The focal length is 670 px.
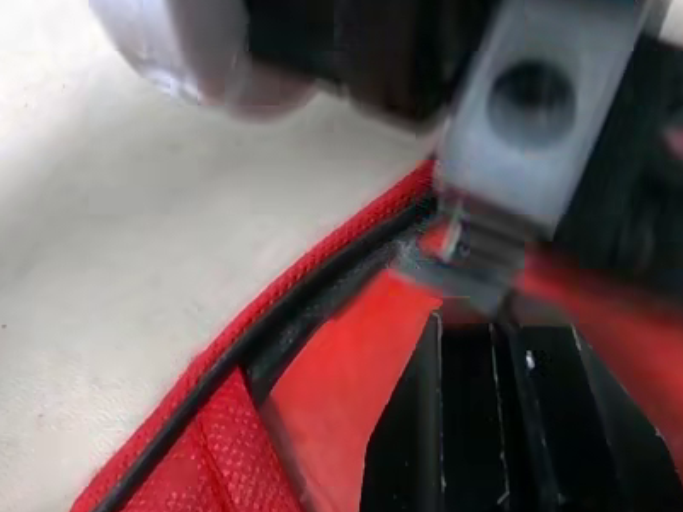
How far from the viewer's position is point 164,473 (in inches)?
3.98

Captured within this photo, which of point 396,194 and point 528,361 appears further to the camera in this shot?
point 396,194

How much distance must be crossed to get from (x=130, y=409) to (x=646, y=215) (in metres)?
0.098

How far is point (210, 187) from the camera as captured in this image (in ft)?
0.513

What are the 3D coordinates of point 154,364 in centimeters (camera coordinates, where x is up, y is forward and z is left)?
(-2.1, 13.3, 3.5)

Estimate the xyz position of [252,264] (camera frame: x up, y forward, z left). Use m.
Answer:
(-0.002, 0.142, 0.018)

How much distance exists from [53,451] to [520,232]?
10.1cm

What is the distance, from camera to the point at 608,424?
66 mm

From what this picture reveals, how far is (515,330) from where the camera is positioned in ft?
0.259

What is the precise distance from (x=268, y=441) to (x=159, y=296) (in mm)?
55

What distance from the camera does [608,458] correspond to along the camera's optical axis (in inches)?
2.44

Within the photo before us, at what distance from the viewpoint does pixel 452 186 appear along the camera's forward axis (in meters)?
0.062

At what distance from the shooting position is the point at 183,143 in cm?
16.6

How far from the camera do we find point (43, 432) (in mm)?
131

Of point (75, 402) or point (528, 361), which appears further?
point (75, 402)

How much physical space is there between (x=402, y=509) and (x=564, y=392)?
2.1 centimetres

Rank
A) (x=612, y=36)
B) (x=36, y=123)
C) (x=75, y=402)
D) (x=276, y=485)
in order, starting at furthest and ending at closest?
(x=36, y=123) → (x=75, y=402) → (x=276, y=485) → (x=612, y=36)

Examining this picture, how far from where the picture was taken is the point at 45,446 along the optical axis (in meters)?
0.129

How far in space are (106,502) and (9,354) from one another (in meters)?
0.055

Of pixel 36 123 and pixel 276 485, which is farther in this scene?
pixel 36 123

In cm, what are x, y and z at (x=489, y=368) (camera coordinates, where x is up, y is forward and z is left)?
(-1.2, 7.3, -1.6)

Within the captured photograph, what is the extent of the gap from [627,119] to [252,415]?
6.6cm

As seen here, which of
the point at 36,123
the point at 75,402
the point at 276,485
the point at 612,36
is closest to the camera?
the point at 612,36
